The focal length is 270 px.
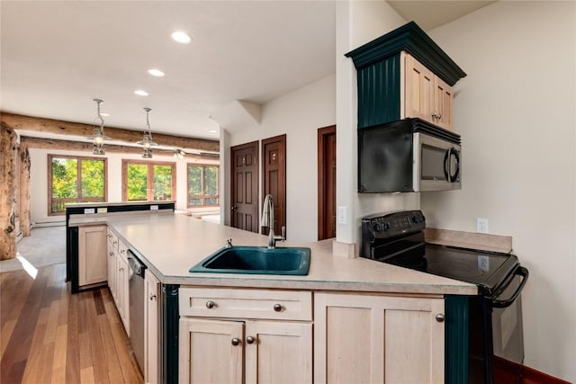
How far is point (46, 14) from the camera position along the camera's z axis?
198cm

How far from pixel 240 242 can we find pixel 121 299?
1.30 m

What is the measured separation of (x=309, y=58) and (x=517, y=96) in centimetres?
172

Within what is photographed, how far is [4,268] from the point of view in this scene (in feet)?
13.6

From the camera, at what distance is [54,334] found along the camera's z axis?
7.70 feet

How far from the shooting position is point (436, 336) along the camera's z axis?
1171 millimetres

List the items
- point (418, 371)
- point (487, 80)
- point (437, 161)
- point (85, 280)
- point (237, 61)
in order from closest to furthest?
point (418, 371)
point (437, 161)
point (487, 80)
point (237, 61)
point (85, 280)

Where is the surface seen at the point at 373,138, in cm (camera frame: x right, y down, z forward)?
(51, -32, 162)

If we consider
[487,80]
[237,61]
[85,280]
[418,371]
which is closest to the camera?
[418,371]

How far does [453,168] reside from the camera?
5.92 feet

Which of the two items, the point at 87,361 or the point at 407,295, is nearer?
the point at 407,295

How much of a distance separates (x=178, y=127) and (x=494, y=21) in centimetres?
541

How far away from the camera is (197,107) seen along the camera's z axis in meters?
4.29

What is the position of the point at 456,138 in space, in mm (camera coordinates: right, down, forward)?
(1173, -369, 1880)

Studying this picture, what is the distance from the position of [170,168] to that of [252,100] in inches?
302

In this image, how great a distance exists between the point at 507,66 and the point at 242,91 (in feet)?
9.01

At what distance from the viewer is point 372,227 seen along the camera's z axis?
1604 millimetres

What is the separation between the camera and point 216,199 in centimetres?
1180

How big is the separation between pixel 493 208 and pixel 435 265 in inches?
33.7

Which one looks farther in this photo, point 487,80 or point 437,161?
point 487,80

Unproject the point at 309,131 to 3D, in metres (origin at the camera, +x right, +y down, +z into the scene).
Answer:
(0.26, -0.74, 3.32)

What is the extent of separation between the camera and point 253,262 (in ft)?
5.92

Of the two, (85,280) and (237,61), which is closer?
(237,61)
